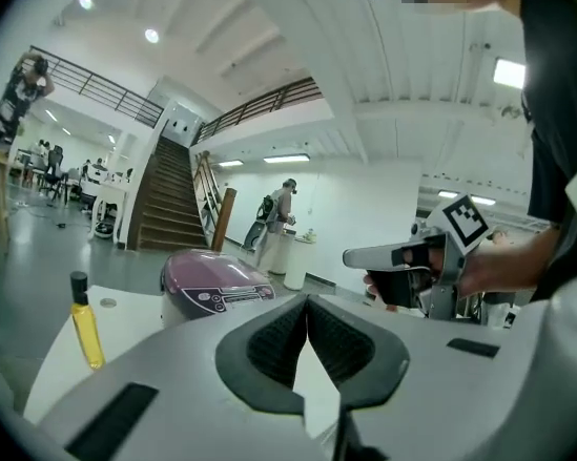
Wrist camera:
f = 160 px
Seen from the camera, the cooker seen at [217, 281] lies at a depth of 0.31 m.
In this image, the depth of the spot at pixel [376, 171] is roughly 2.50 m.
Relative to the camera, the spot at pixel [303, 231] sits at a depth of 3.23 m.
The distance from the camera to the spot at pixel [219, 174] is 5.57 m.
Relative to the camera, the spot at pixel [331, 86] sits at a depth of 1.21 m.
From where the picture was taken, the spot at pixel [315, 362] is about 0.40 m away.
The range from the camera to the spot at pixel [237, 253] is 3.52 m.
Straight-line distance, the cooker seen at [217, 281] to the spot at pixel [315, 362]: 0.38 m.
